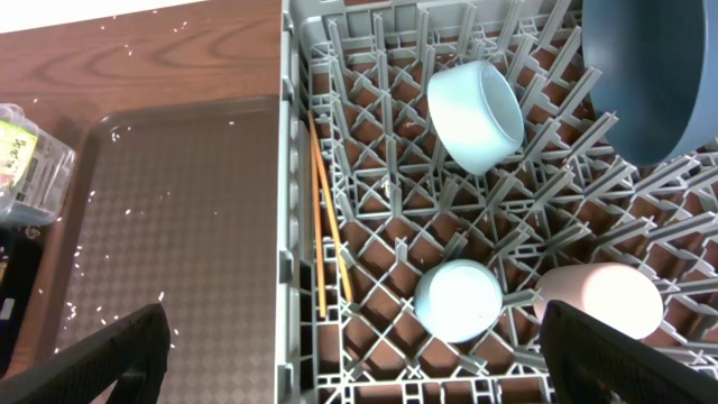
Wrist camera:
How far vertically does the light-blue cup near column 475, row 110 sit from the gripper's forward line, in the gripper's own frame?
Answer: Target offset 0.8 centimeters up.
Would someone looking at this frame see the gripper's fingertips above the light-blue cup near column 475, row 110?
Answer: No.
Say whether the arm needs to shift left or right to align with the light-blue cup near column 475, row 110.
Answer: My answer: right.
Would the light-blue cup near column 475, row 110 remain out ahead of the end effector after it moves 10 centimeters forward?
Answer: Yes
